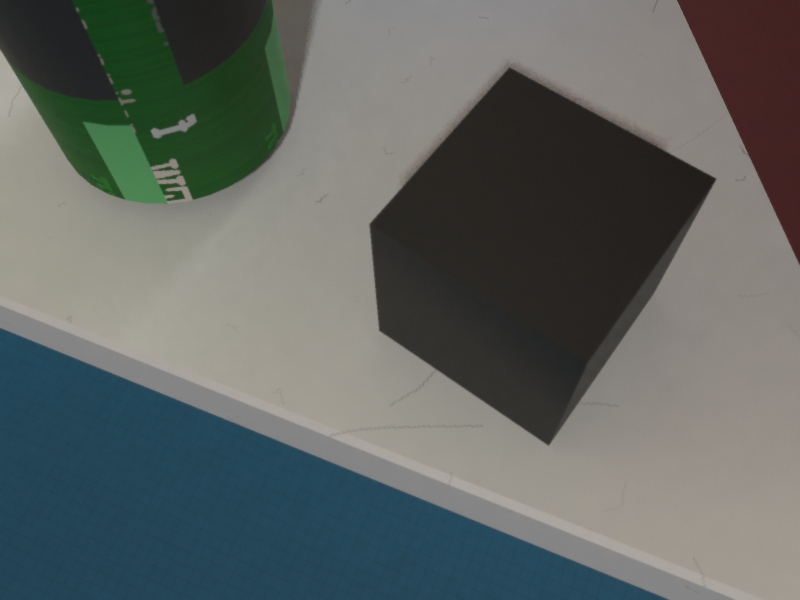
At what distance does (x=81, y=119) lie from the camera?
212 mm

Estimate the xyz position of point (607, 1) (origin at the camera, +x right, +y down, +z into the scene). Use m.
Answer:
(0.070, -0.101, 0.285)

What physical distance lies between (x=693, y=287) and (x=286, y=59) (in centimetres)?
14.7

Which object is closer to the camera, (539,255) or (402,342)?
(539,255)

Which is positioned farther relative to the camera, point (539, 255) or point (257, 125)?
point (257, 125)

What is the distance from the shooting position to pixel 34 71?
0.659 ft

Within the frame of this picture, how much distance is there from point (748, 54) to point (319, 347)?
0.151 m

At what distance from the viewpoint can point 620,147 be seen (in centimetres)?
19.0

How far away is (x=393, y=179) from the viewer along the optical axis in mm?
254

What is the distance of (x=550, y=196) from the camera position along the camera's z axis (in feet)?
0.605

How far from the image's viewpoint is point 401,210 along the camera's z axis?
0.183 meters

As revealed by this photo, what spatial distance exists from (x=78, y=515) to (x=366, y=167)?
1.055 meters

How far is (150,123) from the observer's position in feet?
0.697

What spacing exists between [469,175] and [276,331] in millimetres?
75

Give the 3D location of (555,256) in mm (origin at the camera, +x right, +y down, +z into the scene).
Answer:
(33, -9, 178)

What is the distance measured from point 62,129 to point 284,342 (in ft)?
0.267

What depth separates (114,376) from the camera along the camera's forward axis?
4.100 feet

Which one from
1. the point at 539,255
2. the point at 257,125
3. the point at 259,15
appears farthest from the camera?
the point at 257,125

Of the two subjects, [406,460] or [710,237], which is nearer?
[406,460]

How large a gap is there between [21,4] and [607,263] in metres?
0.136

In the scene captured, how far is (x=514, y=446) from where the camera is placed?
0.706 feet

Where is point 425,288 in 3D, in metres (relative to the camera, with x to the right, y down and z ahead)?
(0.006, -0.003, 0.189)

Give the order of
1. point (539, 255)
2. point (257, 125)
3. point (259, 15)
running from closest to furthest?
1. point (539, 255)
2. point (259, 15)
3. point (257, 125)
